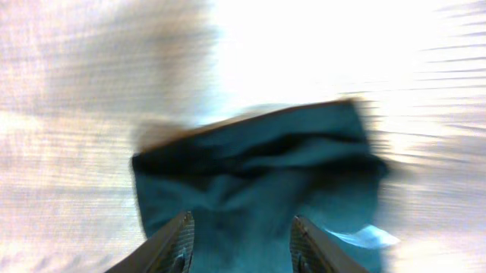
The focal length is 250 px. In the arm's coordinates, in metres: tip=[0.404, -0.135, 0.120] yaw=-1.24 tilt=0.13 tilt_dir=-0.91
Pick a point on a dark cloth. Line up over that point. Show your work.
Dark cloth: at (258, 178)
Where the gripper would land: (225, 116)
Error right in the picture ~ 0.031 m
Error up in the picture ~ -0.066 m
Picture right, in the arm's axes = (cos(yaw), sin(yaw)) = (cos(-1.24), sin(-1.24)) = (0.325, -0.946)
Picture up, in the arm's axes = (-sin(yaw), cos(yaw)) = (0.946, 0.325)
Move = error right * picture right + error up * picture up = 0.031 * (0.325, -0.946) + (-0.066) * (0.946, 0.325) = (-0.052, -0.051) m
Goal = tip + move = (0.404, -0.135) + (-0.052, -0.051) = (0.352, -0.186) m
Length of the move = sqrt((-0.052)**2 + (-0.051)**2) = 0.073 m
Lined up before moving (within 0.02 m)? 0.073 >= 0.02, so no
